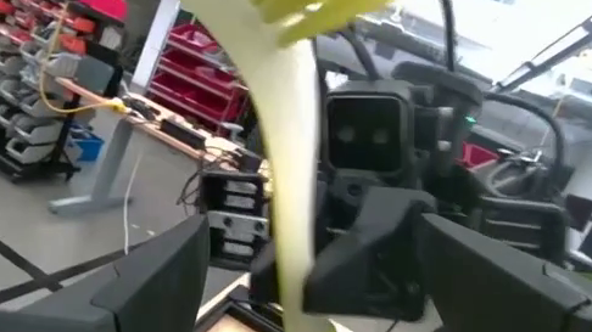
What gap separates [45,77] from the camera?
2.308m

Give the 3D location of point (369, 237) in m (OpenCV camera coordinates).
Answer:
(0.029, 0.028, 0.156)

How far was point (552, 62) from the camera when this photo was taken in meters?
4.220

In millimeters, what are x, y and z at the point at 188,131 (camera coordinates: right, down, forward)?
(-604, -190, 2181)

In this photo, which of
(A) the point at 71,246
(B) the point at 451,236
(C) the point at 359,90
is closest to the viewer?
(B) the point at 451,236

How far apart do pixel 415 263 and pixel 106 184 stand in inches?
113.60

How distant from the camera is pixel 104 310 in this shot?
5.8cm

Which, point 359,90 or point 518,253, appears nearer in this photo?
point 518,253

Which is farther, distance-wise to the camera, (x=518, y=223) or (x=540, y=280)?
(x=518, y=223)

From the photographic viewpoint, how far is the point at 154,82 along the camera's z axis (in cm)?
480.0

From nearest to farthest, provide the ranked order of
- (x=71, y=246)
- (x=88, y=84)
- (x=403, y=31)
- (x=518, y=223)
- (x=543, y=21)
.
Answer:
1. (x=518, y=223)
2. (x=71, y=246)
3. (x=88, y=84)
4. (x=543, y=21)
5. (x=403, y=31)

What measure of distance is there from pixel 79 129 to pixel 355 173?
3.350m

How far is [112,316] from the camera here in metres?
0.057

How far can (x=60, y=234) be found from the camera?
220.9 cm

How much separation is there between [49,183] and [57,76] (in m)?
0.859

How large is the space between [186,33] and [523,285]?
5094mm

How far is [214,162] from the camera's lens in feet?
6.693

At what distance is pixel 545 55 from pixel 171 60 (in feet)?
13.756

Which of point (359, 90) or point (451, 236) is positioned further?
point (359, 90)

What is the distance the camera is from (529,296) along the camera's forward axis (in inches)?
2.61

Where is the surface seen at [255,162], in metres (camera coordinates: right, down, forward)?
(-0.220, -0.019, 2.100)

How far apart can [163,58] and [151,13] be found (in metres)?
0.919

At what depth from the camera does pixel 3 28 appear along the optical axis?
255.0cm
